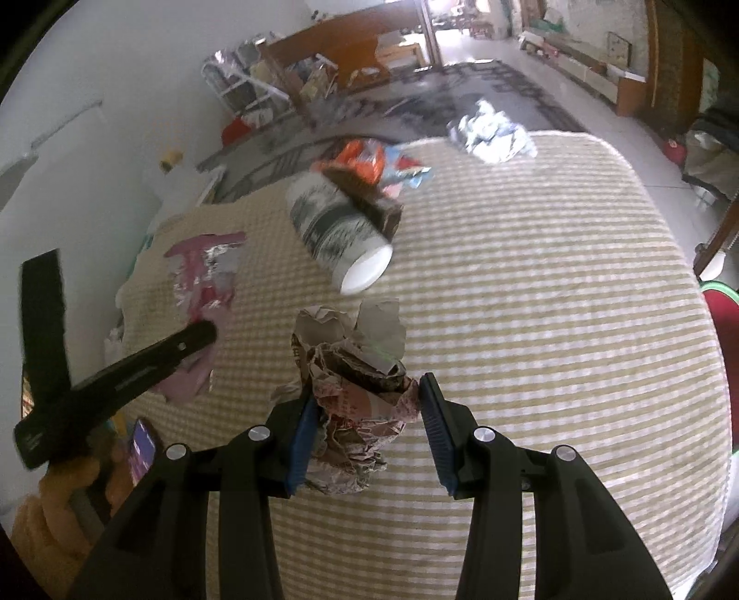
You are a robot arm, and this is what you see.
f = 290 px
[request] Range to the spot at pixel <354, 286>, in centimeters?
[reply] 22.1
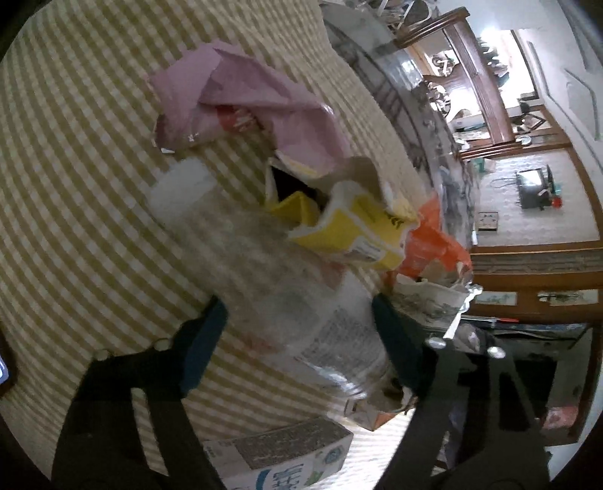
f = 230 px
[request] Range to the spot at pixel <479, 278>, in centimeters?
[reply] 187.3
